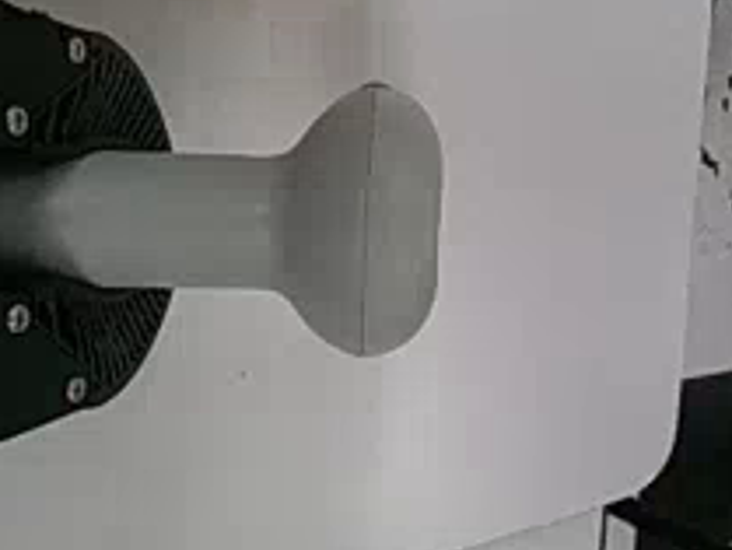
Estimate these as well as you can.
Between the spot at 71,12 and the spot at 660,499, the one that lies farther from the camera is the spot at 660,499.
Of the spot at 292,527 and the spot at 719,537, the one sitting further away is the spot at 719,537.
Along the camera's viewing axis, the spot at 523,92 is 356 mm out.
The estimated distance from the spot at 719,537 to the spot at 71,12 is 2057 mm.
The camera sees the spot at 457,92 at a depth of 336 mm.
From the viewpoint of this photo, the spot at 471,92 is 340 mm away.
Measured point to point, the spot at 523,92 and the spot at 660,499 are 1625 mm apart.
